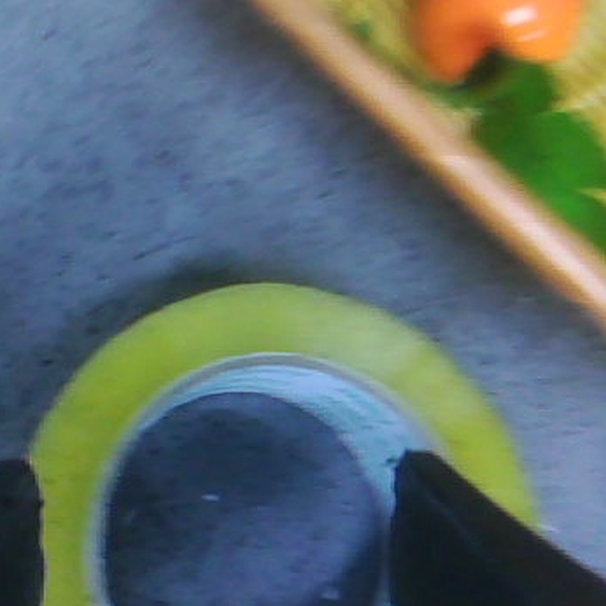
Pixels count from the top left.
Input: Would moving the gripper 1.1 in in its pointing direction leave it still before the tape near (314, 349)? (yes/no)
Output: Yes.
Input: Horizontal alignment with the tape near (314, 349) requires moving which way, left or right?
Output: Right for the tape near (314, 349).
